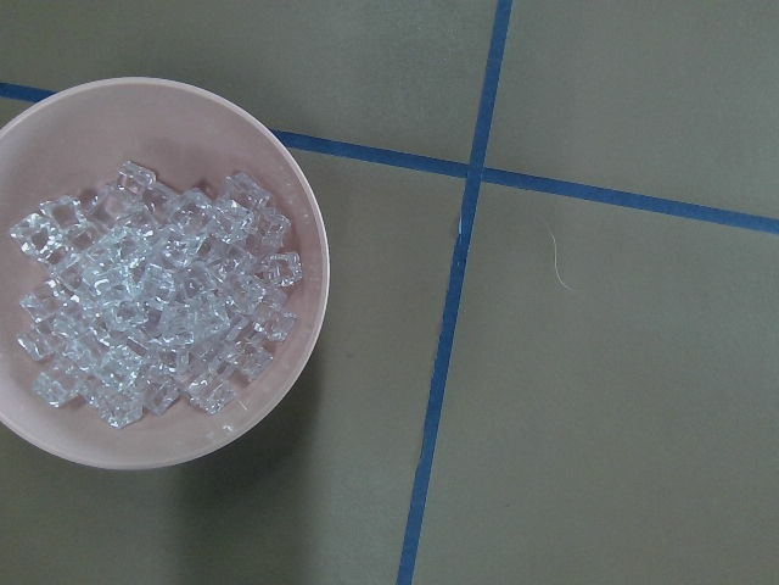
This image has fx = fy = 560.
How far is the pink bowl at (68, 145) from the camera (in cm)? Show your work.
Real size ~ 19.8 cm
Edge pixels: (164, 81), (164, 464)
Size in pixels = 464 - 81 = 383 px
Depth = focal length * real size / size in pixels = 560 * 19.8 / 383 = 29.0 cm
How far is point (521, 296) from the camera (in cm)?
38.8
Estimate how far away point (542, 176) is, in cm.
39.1
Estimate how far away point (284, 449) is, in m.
0.382
